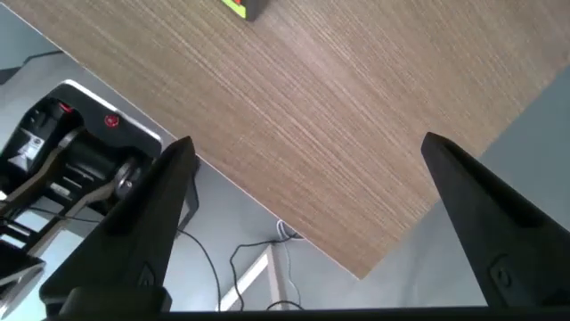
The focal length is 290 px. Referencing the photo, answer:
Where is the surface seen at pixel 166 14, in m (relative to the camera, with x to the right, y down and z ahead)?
(-0.087, -0.109, 0.219)

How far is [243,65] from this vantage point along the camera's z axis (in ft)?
0.77

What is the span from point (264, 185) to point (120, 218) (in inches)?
6.95

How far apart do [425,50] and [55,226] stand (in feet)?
2.59

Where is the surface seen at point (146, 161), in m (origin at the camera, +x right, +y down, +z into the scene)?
(-0.394, 0.006, 0.843)

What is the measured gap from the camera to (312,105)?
0.25 meters

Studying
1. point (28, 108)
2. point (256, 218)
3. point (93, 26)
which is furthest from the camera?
point (256, 218)

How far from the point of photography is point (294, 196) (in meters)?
0.26

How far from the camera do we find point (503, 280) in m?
0.08

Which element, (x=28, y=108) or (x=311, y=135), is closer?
(x=311, y=135)

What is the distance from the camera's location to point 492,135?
0.910 ft

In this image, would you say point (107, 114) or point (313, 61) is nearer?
point (313, 61)

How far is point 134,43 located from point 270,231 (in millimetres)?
887

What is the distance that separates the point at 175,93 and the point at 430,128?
226mm

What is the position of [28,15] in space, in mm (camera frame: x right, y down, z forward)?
(-180, -102, 207)

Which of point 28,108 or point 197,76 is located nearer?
point 197,76

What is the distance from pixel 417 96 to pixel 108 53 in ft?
0.84

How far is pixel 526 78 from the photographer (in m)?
0.27

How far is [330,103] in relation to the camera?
0.25m

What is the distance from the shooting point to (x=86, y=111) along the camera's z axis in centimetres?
75.3

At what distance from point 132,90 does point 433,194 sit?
28.5 centimetres

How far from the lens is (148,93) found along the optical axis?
0.23 metres

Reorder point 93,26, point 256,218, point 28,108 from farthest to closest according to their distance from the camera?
point 256,218 > point 28,108 > point 93,26
